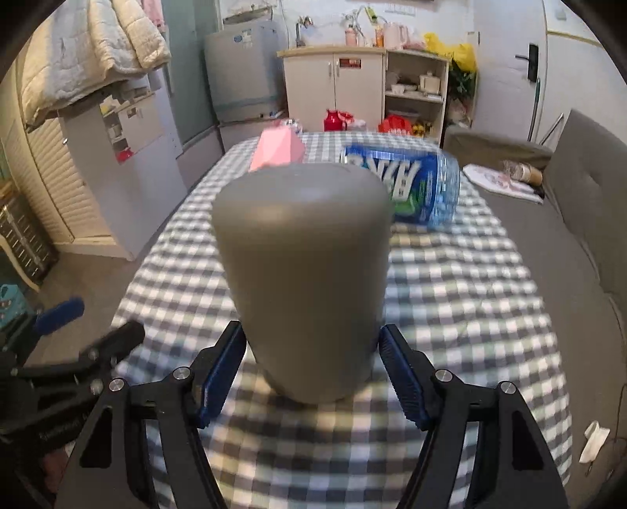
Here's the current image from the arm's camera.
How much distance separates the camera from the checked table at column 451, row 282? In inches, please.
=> The checked table at column 451, row 282 sits about 6.7 in away.
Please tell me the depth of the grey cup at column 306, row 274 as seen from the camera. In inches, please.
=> 2.7 in, roughly.
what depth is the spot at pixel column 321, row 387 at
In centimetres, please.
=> Maybe 10.4 cm.
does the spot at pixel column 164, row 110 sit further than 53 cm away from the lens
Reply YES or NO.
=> YES.
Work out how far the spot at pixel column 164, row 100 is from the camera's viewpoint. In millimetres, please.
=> About 989 mm.
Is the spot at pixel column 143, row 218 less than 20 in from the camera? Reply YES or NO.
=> NO.
